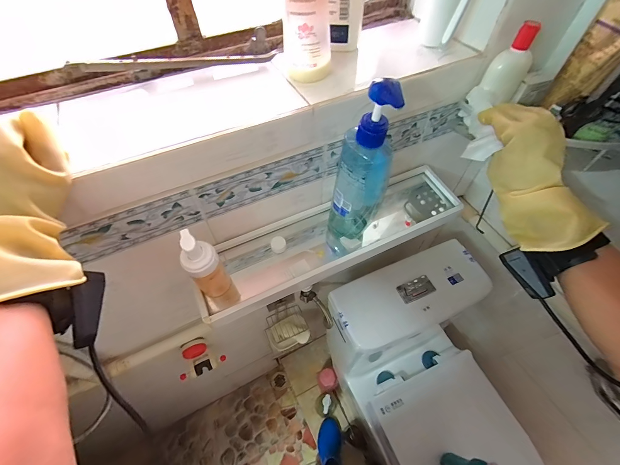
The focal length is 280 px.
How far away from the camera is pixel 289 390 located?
1361 millimetres

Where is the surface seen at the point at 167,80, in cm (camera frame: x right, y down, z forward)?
(-22.1, -23.6, 44.0)

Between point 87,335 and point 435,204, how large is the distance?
68.3cm

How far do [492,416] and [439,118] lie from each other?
875 millimetres

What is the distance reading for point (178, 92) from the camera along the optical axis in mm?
437

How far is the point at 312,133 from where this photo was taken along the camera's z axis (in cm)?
40.2

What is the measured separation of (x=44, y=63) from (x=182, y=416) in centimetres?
136.7

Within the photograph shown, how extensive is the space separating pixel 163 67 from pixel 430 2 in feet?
1.346

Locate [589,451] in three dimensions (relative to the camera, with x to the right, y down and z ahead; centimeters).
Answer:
(78.1, 61.2, 79.4)

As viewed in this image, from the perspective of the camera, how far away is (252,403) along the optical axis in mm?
1327

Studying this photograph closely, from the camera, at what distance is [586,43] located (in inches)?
15.87

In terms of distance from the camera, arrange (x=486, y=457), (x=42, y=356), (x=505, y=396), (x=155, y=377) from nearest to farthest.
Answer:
(x=42, y=356) → (x=486, y=457) → (x=505, y=396) → (x=155, y=377)

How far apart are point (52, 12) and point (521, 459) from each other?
1357mm

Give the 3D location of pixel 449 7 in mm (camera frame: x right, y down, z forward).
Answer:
(207, -334, 421)

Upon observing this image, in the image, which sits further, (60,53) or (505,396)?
(505,396)

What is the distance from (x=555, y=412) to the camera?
0.858m

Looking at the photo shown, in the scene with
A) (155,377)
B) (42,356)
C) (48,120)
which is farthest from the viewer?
(155,377)

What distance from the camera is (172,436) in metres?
1.217

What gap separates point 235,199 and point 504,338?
100.2 cm

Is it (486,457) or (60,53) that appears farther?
(486,457)

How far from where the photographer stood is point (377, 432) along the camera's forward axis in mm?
822

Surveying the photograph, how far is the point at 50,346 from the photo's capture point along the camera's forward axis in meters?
0.224

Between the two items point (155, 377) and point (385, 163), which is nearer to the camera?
point (385, 163)
